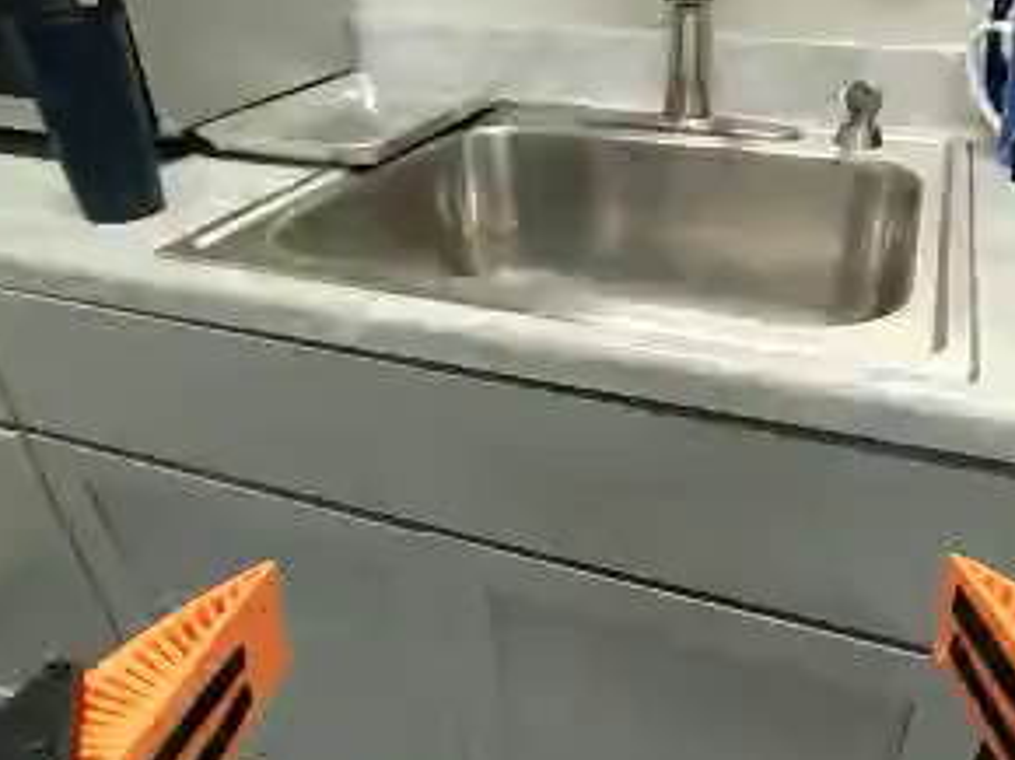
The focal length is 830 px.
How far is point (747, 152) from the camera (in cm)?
91.2
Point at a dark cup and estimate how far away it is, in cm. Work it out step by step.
Location: (71, 54)
Opposite edges: (48, 129), (144, 97)
Size in pixels = sqrt((144 - 48)^2 + (129 - 97)^2) = 101 px
True size: about 8.0 cm
Depth = focal length * true size / size in pixels = 830 * 8.0 / 101 = 65.7 cm
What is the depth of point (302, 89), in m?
1.04
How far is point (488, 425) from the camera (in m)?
0.60
